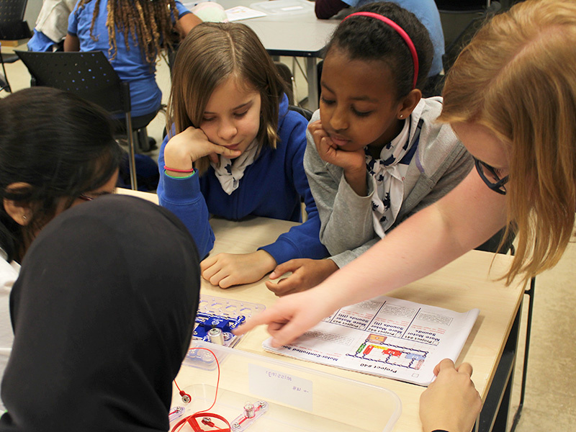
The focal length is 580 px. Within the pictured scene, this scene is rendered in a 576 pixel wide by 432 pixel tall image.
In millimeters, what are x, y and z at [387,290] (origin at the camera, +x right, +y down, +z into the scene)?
(185, 138, 1060)

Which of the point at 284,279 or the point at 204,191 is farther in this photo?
the point at 204,191

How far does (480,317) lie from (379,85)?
1.60ft

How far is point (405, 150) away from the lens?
126 cm

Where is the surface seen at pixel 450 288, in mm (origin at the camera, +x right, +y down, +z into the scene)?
(333, 148, 1168)

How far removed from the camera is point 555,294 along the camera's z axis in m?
2.31

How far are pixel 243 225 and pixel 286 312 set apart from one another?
0.59 metres

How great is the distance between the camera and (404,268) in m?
1.04

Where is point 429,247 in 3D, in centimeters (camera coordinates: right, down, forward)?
(26, 6, 104)

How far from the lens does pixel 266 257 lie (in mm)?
1296

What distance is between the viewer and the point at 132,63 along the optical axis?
2774mm

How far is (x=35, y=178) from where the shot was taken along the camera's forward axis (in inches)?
33.3

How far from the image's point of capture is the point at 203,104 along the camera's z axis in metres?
1.39

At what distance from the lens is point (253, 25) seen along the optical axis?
126 inches

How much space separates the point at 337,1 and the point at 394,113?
6.75 feet

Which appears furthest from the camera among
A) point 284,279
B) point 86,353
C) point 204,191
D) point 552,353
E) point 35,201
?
point 552,353

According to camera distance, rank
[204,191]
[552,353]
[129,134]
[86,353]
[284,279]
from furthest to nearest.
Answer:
[129,134] → [552,353] → [204,191] → [284,279] → [86,353]

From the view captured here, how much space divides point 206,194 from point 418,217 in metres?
0.74

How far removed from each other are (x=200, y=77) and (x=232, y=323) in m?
0.60

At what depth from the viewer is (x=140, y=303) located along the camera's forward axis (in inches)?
16.7

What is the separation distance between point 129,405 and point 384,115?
867 millimetres

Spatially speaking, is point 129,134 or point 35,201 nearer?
point 35,201

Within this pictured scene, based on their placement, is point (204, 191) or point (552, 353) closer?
point (204, 191)
